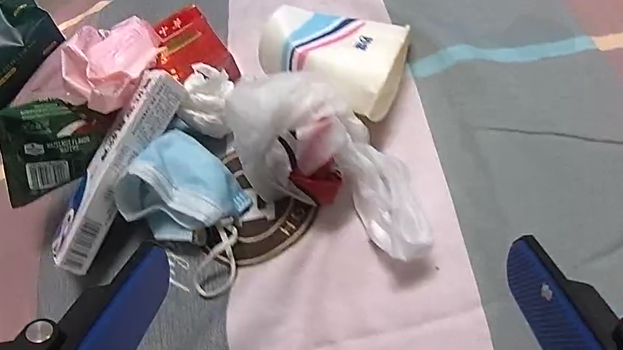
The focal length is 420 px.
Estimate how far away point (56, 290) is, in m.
0.215
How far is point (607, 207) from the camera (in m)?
0.201
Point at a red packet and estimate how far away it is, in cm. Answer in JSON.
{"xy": [187, 39], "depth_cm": 30.7}
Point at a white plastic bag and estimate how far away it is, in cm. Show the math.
Location: (202, 109)
Opposite edges: (201, 133), (215, 68)
Size in the image = sqrt((215 - 201)**2 + (133 - 68)**2) = 66 px
Actual size ~ 4.1 cm
Distance = focal length * actual size / size in the image = 420 * 4.1 / 66 = 26.1 cm
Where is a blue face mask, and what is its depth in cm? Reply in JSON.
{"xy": [176, 188], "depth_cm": 22.0}
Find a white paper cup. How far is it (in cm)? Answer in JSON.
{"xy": [359, 54], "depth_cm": 23.9}
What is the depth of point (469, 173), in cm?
22.9
